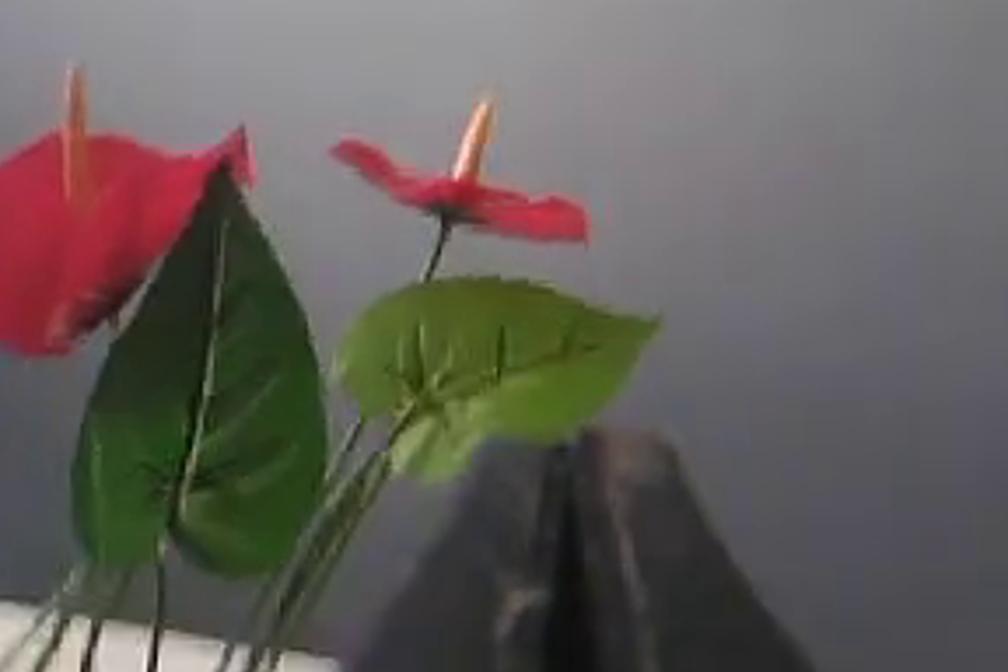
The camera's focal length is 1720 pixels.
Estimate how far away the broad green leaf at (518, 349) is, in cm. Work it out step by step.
Physical span ~ 8.9 cm
Opposite edges: (363, 406), (616, 314)
Span in pixels = sqrt((616 - 363)**2 + (406 - 314)**2) = 269 px
Depth = focal length * physical span / span in pixels = 1720 * 8.9 / 269 = 56.9 cm
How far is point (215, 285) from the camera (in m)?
0.497
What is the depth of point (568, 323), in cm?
56.0
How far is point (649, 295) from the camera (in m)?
1.042
